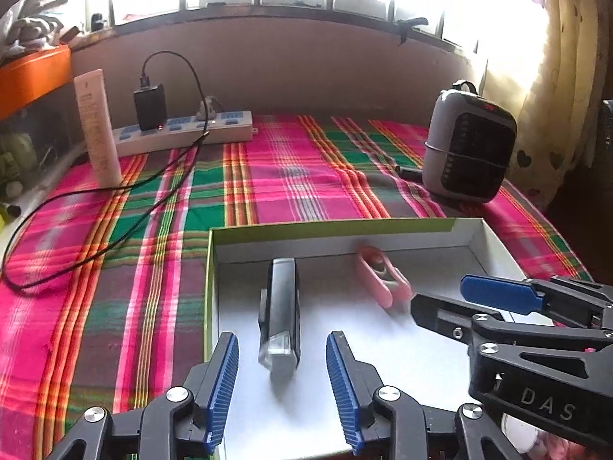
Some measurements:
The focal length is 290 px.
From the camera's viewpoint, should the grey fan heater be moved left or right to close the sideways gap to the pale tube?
left

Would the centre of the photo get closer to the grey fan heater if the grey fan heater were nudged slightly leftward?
yes

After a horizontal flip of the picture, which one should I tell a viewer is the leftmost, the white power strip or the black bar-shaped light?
the black bar-shaped light

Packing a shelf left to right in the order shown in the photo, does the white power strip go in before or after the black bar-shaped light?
before

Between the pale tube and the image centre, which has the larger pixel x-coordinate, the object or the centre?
the centre

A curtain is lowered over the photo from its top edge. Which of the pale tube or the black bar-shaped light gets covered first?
the pale tube

